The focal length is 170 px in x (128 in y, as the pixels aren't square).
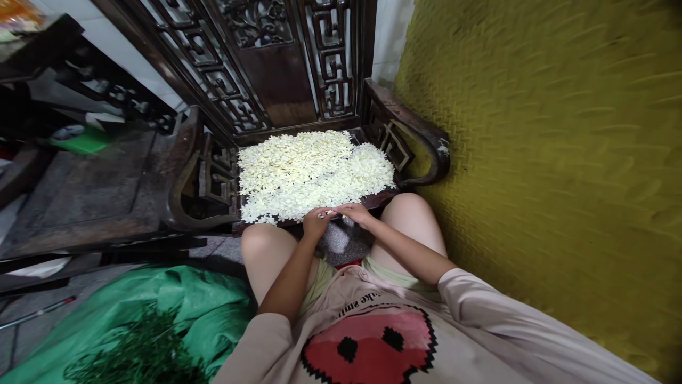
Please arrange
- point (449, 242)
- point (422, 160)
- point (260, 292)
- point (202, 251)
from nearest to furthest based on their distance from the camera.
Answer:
1. point (260, 292)
2. point (449, 242)
3. point (422, 160)
4. point (202, 251)

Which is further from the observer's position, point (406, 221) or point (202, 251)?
point (202, 251)

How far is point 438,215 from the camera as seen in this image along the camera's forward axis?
483 mm

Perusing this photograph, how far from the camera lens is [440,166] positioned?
36.6cm

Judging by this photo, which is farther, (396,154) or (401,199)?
(396,154)

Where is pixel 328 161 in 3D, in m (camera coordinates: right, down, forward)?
(-0.029, -0.154, 0.631)

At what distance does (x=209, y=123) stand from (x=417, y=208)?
0.743 meters

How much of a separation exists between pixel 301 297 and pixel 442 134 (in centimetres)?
53.8

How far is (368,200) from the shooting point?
58.0cm

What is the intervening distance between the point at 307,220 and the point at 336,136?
0.494 meters

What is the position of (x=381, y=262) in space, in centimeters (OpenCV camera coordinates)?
(11.1, 22.6, 40.8)

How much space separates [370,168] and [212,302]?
666 mm

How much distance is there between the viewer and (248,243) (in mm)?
390

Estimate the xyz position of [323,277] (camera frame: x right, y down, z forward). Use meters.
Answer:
(-0.030, 0.261, 0.391)

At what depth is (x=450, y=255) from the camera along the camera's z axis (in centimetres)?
46.9

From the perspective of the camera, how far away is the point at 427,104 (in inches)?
17.13

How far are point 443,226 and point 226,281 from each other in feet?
2.209

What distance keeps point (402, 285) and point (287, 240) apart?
289mm

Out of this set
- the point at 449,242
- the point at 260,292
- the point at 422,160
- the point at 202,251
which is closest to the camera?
the point at 260,292

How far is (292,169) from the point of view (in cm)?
60.9

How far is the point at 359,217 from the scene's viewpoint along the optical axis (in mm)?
419

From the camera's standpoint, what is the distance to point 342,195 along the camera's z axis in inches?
22.25

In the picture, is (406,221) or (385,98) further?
(385,98)
